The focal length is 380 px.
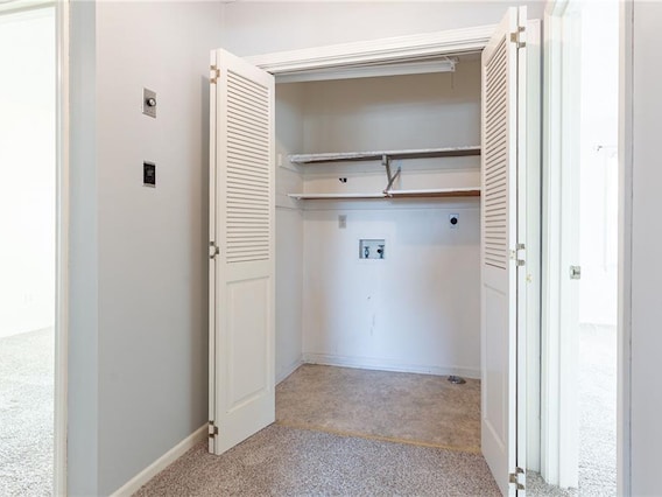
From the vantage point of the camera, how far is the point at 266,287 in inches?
96.5

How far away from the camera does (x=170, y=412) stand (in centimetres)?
204

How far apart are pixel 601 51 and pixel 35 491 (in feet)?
15.0

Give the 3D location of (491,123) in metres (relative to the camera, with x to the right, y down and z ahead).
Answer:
(0.81, -0.63, 1.91)

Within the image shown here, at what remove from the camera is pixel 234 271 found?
220 cm

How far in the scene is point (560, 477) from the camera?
1778mm

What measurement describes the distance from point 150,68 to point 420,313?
2.68 metres

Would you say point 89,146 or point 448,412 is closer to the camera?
point 89,146

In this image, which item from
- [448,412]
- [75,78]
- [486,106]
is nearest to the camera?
[75,78]

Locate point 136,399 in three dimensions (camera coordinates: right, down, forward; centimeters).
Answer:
(-90, 71, 184)

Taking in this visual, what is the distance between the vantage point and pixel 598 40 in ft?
9.15

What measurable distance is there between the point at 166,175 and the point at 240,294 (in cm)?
76

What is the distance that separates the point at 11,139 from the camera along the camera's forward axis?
1722 millimetres

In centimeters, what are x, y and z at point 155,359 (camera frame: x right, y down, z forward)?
(-87, 55, 194)

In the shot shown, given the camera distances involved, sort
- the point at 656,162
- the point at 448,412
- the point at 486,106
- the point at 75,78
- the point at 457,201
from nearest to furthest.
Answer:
the point at 656,162 < the point at 75,78 < the point at 486,106 < the point at 448,412 < the point at 457,201

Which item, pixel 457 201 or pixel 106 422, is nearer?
pixel 106 422

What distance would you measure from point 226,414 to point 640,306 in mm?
1971

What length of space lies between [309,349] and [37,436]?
2.21 metres

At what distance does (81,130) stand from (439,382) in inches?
116

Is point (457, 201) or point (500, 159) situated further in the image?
point (457, 201)

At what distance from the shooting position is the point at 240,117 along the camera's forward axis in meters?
2.22

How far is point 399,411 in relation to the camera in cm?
263

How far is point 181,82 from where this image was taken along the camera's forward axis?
2072 mm
